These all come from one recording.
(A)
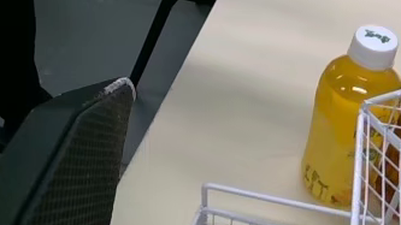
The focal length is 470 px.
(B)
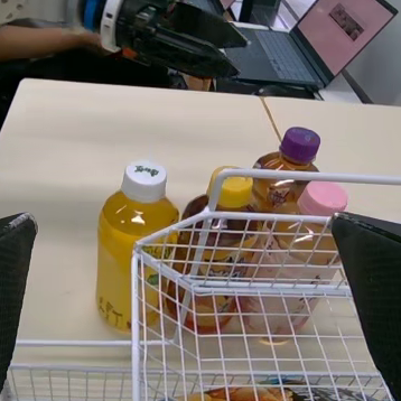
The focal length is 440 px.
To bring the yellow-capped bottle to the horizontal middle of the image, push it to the right.
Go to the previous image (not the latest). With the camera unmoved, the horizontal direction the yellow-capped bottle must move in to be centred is left.
